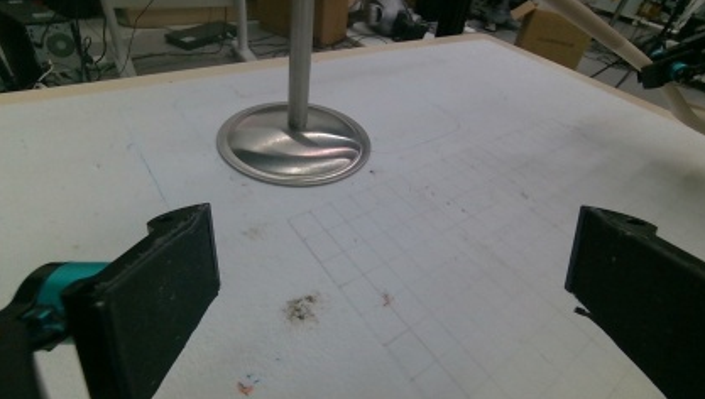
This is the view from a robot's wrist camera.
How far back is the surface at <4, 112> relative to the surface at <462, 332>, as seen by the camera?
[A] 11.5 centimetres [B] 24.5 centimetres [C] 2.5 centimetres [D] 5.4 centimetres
[A] 11.5 centimetres
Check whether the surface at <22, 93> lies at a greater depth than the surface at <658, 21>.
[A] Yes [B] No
[B] No
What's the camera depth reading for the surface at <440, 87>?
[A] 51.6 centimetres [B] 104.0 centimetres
[A] 51.6 centimetres
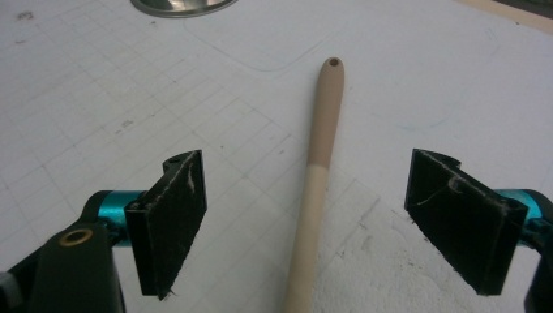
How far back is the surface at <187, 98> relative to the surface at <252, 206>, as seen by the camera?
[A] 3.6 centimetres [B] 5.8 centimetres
[B] 5.8 centimetres
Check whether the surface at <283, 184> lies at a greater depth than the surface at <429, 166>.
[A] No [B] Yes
[B] Yes
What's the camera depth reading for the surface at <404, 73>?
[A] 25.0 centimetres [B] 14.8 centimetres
[A] 25.0 centimetres
